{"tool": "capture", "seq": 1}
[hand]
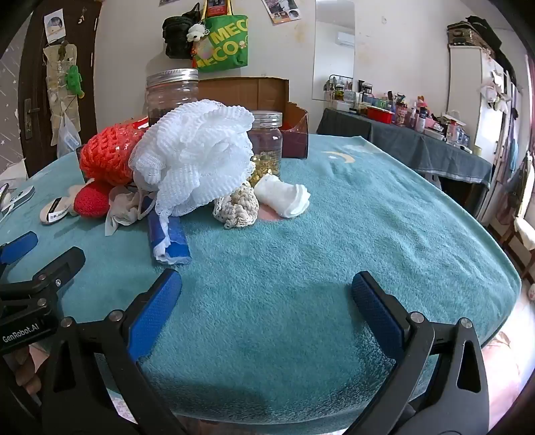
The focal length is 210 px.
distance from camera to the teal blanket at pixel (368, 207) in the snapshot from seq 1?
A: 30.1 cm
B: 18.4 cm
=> B
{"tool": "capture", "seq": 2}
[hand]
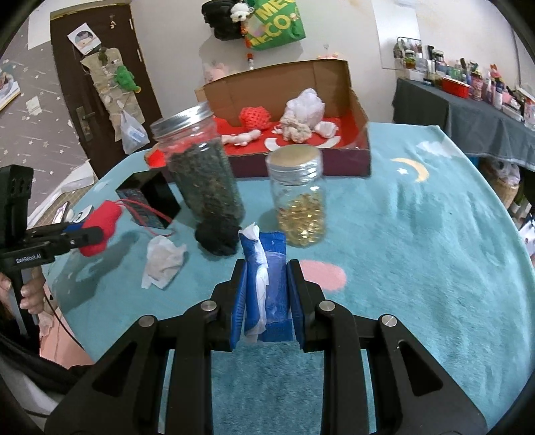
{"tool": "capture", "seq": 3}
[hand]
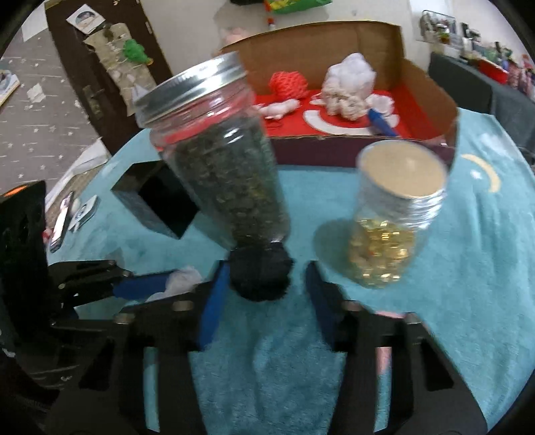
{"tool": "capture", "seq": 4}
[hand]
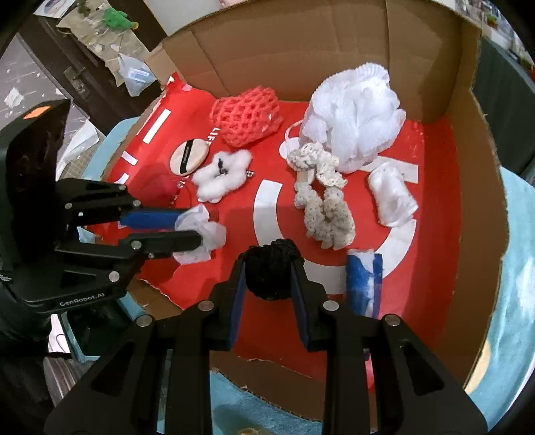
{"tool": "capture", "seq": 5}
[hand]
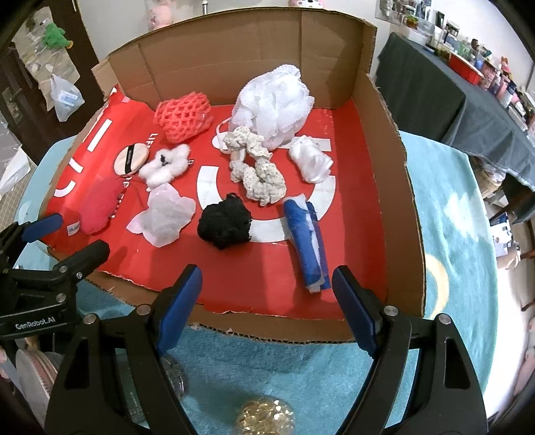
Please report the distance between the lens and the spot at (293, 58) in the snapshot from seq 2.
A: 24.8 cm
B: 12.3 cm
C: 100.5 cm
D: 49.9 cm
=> C
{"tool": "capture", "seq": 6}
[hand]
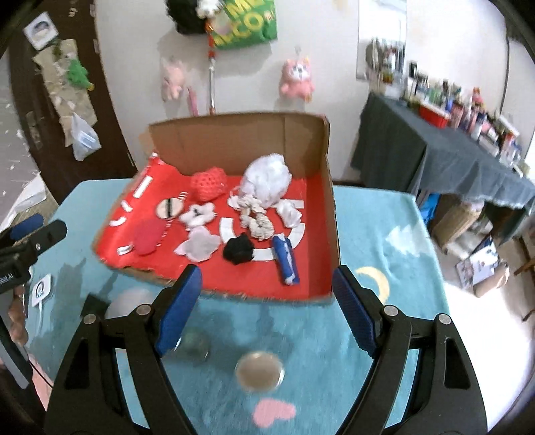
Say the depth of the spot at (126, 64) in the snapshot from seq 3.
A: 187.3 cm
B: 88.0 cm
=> B
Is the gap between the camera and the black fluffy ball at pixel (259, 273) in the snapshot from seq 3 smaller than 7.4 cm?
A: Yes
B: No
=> B
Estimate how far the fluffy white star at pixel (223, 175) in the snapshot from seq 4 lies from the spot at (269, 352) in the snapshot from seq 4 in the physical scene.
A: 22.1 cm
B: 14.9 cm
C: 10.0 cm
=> B
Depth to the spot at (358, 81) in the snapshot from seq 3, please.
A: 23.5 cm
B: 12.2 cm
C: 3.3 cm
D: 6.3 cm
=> A
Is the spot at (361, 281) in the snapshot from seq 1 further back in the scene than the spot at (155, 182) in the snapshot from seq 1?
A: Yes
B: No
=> B
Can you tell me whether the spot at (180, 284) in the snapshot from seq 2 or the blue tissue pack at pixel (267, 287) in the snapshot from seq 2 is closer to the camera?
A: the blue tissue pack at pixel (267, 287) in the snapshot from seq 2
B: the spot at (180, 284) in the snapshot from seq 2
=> A
